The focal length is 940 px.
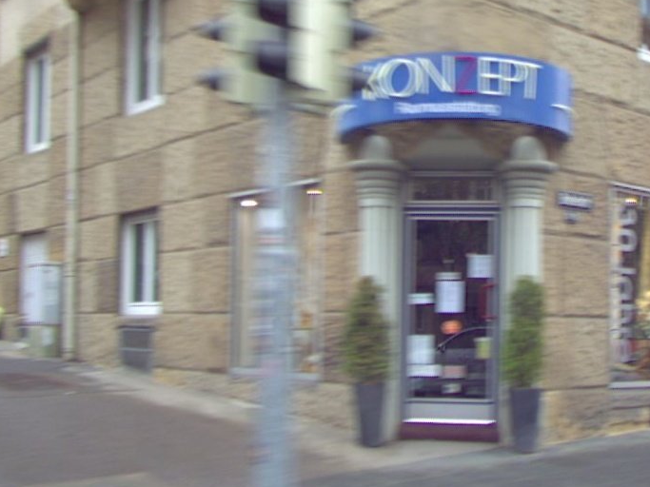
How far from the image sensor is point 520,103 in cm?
821

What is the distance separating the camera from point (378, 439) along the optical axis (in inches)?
333

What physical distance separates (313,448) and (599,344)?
3.17 m

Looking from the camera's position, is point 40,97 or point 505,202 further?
point 40,97

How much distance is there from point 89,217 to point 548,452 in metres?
8.84

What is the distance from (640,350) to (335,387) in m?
3.82

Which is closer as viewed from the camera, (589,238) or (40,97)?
(589,238)

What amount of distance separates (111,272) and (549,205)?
727 cm

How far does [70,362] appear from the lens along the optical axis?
14.3m

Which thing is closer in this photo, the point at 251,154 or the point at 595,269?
the point at 595,269

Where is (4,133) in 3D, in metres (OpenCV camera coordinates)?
(-5.87, -1.93, 18.06)

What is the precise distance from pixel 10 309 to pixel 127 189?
200 inches

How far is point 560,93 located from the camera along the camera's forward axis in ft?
28.1

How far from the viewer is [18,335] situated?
17050mm

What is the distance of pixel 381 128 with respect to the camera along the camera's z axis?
9.09 metres

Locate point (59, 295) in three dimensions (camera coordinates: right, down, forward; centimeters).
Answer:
(-419, 81, 1534)

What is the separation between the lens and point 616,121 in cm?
972

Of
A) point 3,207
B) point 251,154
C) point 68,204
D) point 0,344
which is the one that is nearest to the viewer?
point 251,154

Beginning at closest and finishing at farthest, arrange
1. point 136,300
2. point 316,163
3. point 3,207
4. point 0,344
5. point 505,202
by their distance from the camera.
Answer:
point 505,202 → point 316,163 → point 136,300 → point 0,344 → point 3,207

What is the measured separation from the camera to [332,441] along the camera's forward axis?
8.62m

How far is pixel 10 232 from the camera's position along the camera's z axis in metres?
17.6

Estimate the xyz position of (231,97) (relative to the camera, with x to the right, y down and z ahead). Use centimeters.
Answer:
(-50, -76, 526)

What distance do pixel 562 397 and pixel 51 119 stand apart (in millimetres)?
10406
